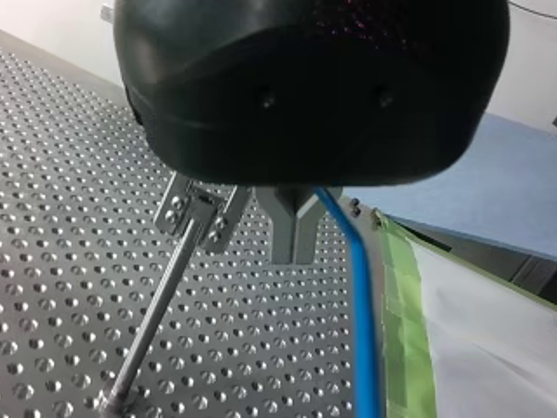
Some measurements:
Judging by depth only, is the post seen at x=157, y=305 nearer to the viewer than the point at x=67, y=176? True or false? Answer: True
